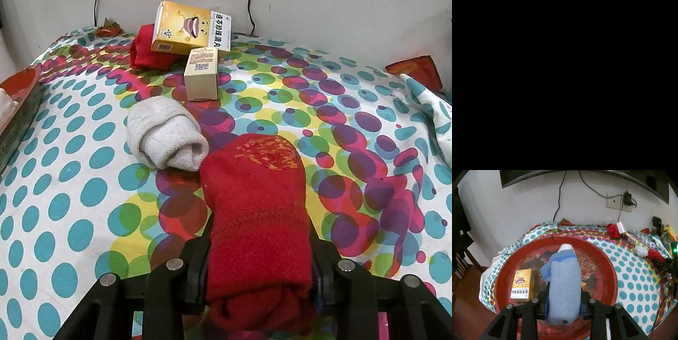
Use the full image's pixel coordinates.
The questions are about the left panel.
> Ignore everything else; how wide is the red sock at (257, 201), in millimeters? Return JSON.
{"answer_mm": 38}
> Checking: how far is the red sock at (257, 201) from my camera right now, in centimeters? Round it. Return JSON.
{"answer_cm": 9}
